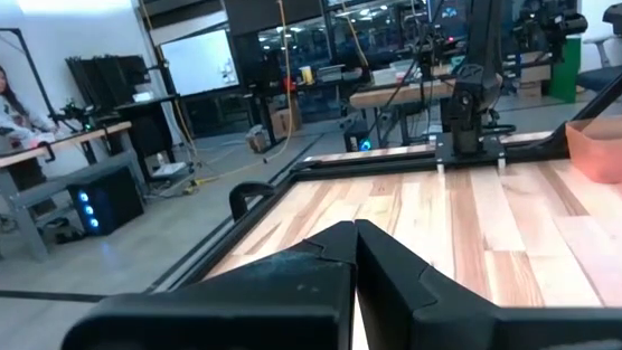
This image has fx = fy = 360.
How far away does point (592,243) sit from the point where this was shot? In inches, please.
Its depth is about 16.0 in.
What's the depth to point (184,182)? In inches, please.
Estimated at 159.3 in.
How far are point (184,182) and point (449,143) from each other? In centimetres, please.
I get 368.3 cm.
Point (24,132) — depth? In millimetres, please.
Maybe 2994 mm.
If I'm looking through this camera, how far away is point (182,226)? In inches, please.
Estimated at 117.9 in.
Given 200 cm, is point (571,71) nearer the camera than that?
No
